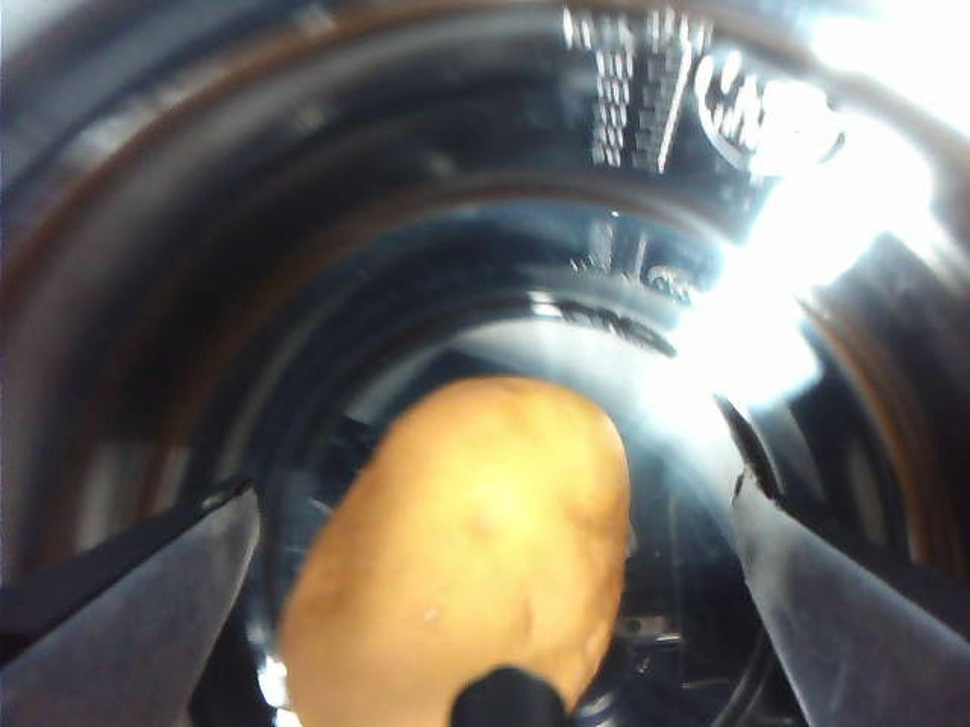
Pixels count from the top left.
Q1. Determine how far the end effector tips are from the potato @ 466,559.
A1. Around 0.026 meters to the potato @ 466,559.

